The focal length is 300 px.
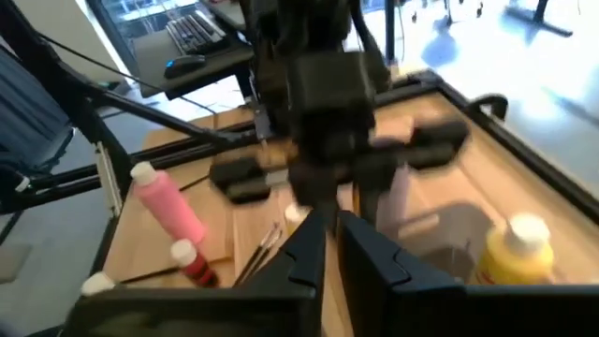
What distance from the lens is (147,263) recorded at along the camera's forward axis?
1.600 ft

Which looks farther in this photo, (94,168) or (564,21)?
(564,21)

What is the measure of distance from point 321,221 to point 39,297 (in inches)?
74.69

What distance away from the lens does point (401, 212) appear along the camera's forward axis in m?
0.426

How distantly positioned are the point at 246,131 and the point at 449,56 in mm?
2425

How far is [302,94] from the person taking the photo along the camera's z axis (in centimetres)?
17.0

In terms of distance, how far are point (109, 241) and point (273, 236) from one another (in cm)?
30.7

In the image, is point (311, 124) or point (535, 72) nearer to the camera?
point (311, 124)

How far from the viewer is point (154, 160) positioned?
67.0cm

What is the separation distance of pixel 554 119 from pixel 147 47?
7.087 feet

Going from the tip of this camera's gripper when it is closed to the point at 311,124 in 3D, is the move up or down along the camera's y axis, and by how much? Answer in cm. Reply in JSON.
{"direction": "up", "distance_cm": 4.7}

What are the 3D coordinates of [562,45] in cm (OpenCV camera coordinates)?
(197.6, -94.6, 231.3)

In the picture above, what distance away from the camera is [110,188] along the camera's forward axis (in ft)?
1.923

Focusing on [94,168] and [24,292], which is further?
[24,292]

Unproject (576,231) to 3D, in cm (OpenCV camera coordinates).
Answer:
(35.8, 8.4, 39.7)

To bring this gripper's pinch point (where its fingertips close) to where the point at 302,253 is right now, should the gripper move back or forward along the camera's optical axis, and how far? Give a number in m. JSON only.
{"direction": "back", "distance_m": 0.038}

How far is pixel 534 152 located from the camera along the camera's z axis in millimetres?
492

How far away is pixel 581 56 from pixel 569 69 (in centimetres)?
21.2

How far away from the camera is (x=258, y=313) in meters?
0.035

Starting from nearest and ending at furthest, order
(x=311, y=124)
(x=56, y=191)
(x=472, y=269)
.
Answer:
(x=311, y=124) < (x=472, y=269) < (x=56, y=191)

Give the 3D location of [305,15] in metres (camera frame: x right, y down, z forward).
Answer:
(0.000, -0.101, 0.200)

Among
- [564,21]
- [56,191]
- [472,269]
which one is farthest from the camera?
[564,21]

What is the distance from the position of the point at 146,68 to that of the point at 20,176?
45.8 cm

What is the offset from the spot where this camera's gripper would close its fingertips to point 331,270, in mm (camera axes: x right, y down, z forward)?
(26, 123, 313)

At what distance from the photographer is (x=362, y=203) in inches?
8.09

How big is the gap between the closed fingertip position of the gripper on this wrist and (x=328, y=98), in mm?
84

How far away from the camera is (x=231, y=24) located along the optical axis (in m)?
0.970
